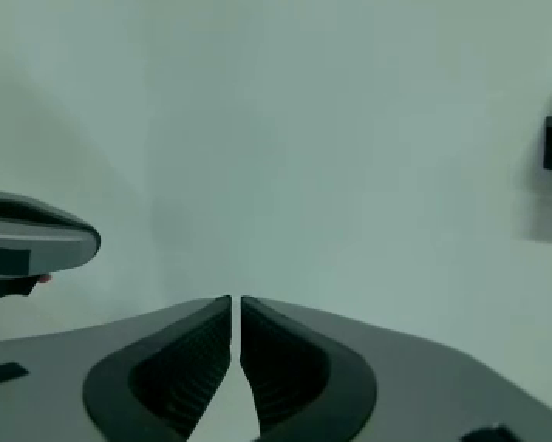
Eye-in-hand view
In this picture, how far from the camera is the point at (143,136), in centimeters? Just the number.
62.1

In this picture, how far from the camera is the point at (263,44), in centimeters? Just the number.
45.7

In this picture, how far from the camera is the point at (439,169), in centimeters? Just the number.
42.5

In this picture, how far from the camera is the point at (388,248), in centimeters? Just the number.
51.1

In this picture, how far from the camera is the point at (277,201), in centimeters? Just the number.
57.2

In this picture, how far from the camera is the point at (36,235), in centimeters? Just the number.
9.4

